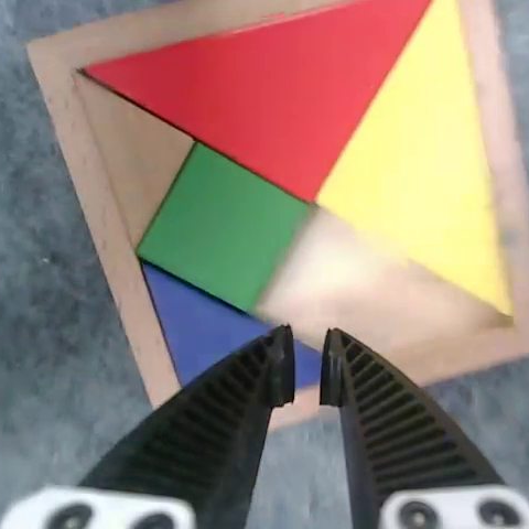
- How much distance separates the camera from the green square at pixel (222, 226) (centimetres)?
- 13.7 centimetres
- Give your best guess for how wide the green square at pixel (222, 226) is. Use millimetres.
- 35 millimetres
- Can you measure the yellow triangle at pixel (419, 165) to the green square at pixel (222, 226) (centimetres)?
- 5.8 centimetres
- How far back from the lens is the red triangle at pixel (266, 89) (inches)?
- 5.2 inches
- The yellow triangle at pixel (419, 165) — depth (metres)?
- 0.140 metres
